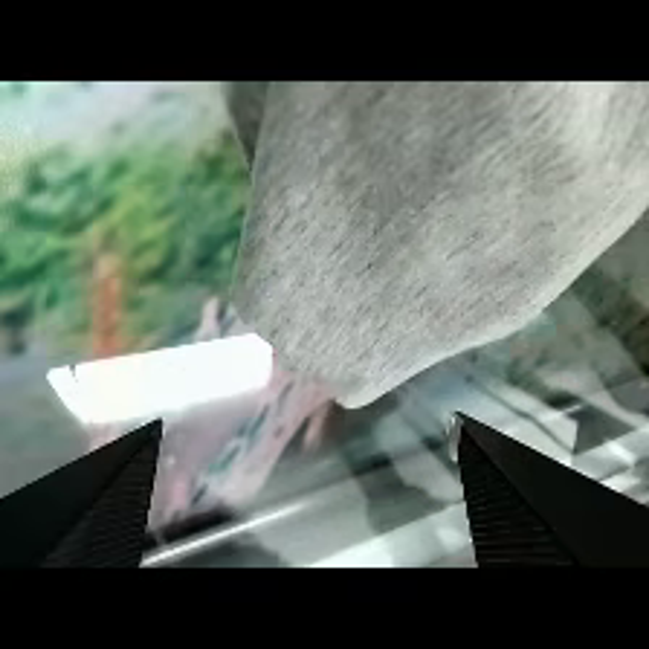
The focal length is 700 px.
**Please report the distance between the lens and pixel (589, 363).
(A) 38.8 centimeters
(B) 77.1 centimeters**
A

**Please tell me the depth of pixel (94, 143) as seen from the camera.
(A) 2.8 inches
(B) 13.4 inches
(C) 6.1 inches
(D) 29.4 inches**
C

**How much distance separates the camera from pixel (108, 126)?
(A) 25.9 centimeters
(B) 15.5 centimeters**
B

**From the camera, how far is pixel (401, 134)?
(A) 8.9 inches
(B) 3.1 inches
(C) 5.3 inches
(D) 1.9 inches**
C

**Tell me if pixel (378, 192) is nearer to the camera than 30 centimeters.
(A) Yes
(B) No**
A

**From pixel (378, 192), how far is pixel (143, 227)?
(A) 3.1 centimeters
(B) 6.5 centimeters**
B

